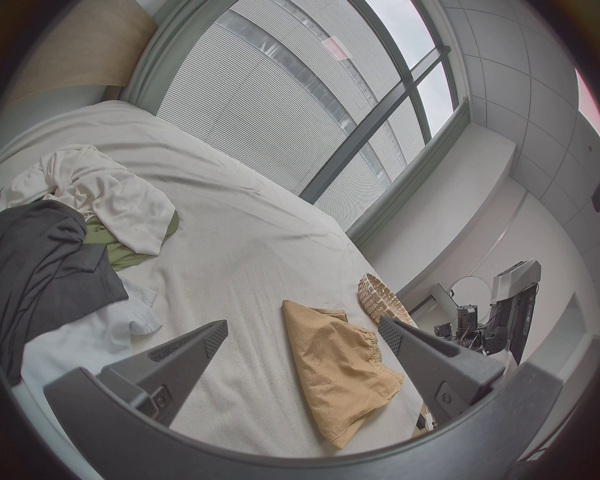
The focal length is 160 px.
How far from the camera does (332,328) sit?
290 millimetres

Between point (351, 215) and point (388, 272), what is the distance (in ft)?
2.777

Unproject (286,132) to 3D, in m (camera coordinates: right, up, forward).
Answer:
(-0.098, 0.813, 1.080)

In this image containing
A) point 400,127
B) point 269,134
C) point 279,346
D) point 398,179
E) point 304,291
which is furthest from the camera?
point 398,179

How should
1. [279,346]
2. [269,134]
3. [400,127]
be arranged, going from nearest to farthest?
[279,346] < [269,134] < [400,127]

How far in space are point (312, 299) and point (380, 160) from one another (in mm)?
1635

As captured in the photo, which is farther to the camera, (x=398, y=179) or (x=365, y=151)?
(x=398, y=179)

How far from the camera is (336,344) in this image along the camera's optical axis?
0.269 m

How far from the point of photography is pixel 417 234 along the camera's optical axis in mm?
1682

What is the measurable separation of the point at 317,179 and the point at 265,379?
147.6cm

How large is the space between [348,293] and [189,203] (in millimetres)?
564

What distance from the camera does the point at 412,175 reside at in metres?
1.561

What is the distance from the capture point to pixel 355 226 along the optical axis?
6.032 feet

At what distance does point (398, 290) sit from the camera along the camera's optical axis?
1709 millimetres

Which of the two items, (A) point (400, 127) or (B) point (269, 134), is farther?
(A) point (400, 127)

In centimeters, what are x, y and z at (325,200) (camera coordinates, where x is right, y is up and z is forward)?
(25.6, 39.1, 154.3)

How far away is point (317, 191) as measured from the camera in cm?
141.4

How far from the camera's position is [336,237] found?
43.79 inches

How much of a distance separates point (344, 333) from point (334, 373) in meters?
0.099

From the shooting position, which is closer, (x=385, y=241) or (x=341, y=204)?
(x=341, y=204)

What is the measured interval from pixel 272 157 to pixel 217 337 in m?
1.309

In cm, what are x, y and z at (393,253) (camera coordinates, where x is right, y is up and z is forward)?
(116.6, -16.0, 183.4)

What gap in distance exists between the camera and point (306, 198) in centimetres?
147.9
